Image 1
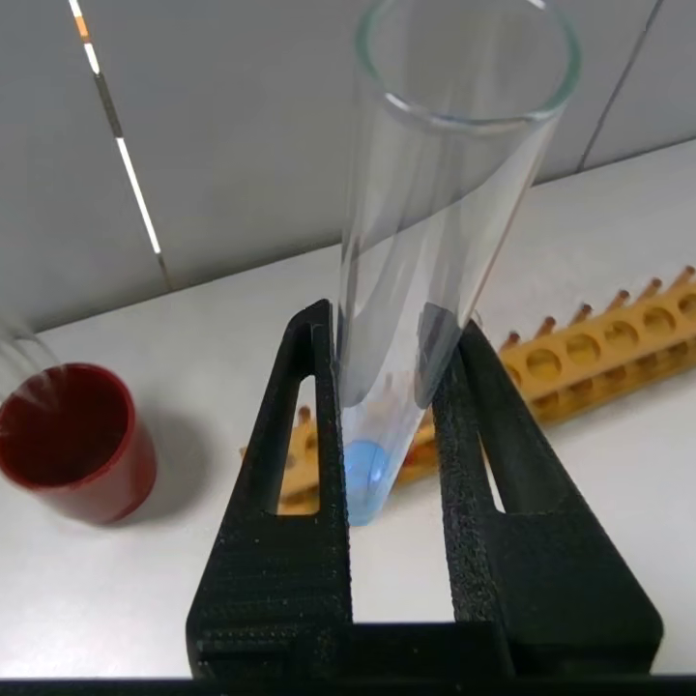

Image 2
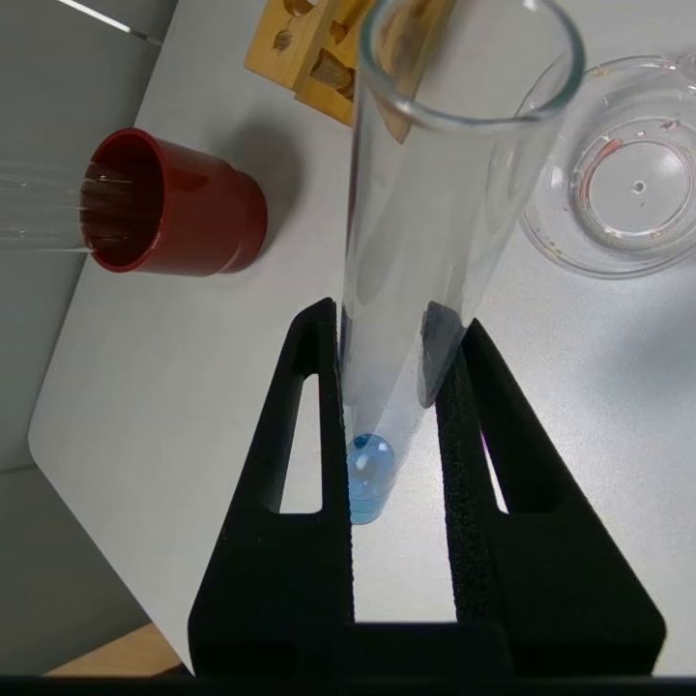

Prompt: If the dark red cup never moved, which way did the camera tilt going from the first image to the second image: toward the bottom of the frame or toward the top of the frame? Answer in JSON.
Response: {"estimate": "toward the bottom of the frame"}

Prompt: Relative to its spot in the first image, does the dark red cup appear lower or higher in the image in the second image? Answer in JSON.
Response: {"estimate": "higher"}

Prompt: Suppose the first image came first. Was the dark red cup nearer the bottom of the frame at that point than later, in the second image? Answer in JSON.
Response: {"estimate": "yes"}

